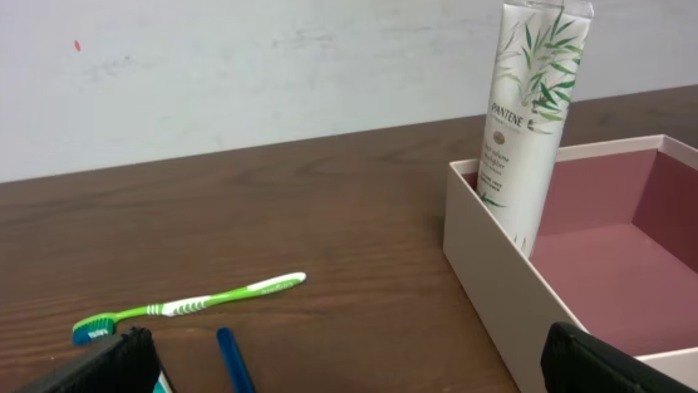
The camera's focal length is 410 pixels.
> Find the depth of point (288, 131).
60.6 cm, roughly.
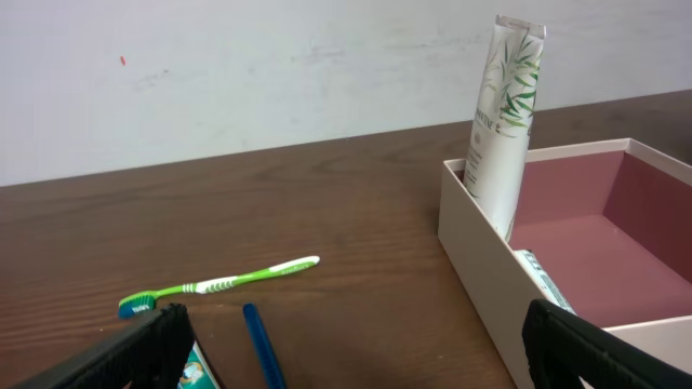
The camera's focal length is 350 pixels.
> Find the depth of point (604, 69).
64.3 cm, roughly.
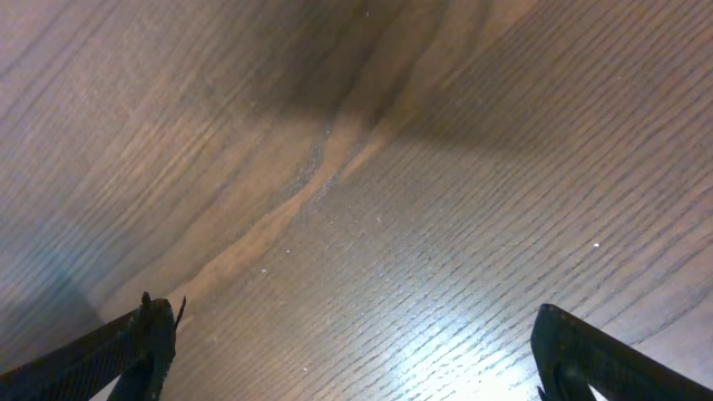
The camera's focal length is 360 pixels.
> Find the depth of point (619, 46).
17.5 cm, roughly.
